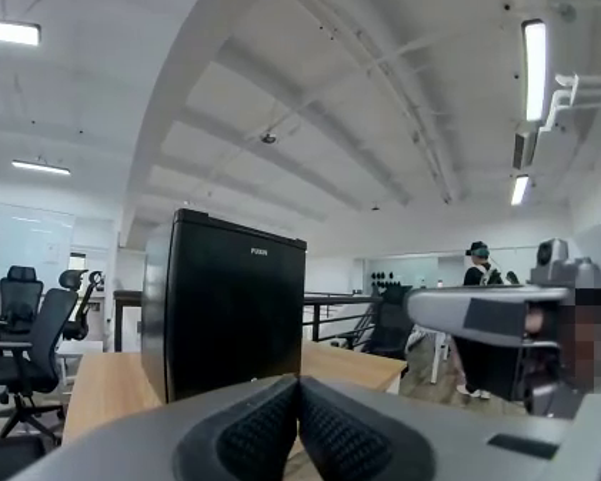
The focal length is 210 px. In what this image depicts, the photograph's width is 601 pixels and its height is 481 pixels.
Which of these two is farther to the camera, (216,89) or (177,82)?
(216,89)

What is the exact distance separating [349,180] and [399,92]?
3.172m

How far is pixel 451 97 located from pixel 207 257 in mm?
3538

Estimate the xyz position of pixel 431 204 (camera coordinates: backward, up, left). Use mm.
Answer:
(-5634, 1086, -3706)

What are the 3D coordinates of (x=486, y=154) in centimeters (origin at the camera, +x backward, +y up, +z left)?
(-324.9, 170.2, -343.1)

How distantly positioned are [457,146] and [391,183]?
1985 millimetres

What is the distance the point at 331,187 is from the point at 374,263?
2629 mm

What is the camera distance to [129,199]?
2.642m

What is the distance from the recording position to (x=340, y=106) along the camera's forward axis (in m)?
3.080

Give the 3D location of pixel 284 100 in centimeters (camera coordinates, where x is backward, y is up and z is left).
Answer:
(-282.0, 197.6, 21.3)

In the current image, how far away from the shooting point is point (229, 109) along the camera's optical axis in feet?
10.695

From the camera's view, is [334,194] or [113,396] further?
[334,194]

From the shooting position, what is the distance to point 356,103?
2978 mm

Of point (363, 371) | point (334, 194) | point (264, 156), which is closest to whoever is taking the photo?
point (363, 371)

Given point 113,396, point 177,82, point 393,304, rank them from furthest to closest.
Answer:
point 393,304 → point 177,82 → point 113,396

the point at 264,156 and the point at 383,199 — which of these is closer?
the point at 264,156

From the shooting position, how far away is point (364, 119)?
3286 mm

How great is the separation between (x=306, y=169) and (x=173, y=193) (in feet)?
12.154

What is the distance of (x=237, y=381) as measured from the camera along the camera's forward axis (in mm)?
462

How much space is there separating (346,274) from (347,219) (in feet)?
6.056

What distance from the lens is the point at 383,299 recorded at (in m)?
2.128

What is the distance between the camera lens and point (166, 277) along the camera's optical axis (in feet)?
1.374

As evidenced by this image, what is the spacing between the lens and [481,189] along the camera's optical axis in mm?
4477
